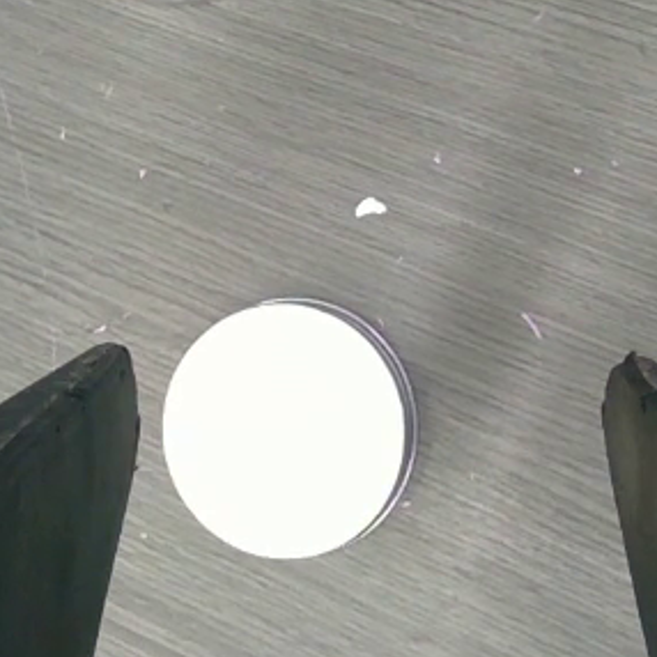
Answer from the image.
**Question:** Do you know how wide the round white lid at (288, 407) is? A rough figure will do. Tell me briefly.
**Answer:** Approximately 8 centimeters.

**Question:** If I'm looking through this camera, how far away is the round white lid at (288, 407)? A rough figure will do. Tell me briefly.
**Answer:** Approximately 32 centimeters.

